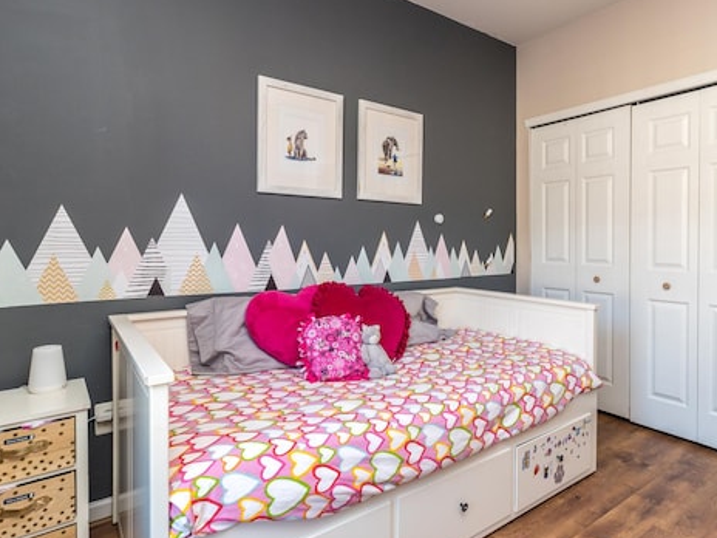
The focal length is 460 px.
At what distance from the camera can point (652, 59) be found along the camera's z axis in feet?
7.88

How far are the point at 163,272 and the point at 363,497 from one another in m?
1.26

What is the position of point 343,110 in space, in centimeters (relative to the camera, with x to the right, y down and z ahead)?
(-7, -86, 245)

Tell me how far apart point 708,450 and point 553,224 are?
155 cm

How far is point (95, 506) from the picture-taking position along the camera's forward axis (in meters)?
1.94

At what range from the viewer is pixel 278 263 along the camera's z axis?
2.30 meters

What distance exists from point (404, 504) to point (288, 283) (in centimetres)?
121

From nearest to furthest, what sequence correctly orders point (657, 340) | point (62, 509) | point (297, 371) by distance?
point (62, 509), point (297, 371), point (657, 340)

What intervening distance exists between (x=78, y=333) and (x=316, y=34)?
68.5 inches

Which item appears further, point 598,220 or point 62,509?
point 598,220

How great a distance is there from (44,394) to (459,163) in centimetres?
244

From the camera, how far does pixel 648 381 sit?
8.30 ft

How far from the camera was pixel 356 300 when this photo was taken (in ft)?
6.85

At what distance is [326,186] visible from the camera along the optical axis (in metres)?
2.41

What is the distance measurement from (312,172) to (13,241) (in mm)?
1220

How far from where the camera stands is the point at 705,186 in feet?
7.22

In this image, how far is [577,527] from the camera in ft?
5.52

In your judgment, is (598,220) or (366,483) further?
(598,220)

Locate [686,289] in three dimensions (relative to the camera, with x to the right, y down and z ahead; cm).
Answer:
(179, 11, 231)

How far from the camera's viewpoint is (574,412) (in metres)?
1.96

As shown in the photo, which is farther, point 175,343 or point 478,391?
point 175,343

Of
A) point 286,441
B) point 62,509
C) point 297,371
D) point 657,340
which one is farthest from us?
point 657,340

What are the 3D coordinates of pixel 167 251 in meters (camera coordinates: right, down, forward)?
(-0.79, -0.08, 2.02)
